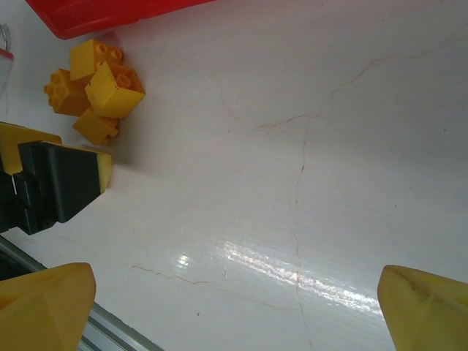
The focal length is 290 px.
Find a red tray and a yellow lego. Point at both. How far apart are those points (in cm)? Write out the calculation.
Red tray: at (70, 18), depth ≈ 26.8 cm
Yellow lego: at (67, 96), depth ≈ 27.5 cm
Offset in the image plane ≈ 7.2 cm
Depth offset = 27.5 - 26.8 = 0.7 cm
Distance = √(offset in the image plane² + depth offset²) = √(7.2² + 0.7²) = 7.2 cm
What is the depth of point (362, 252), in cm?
17.5
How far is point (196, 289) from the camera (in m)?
0.24
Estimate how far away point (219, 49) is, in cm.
22.5
